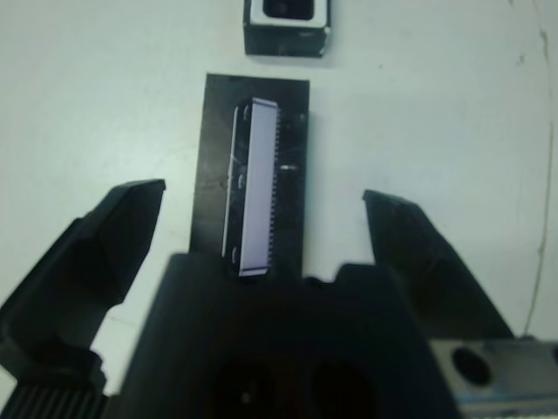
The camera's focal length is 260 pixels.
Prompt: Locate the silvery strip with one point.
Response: [255, 182]

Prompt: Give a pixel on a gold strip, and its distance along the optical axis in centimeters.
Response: not in this picture

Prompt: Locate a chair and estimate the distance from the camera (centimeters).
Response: not in frame

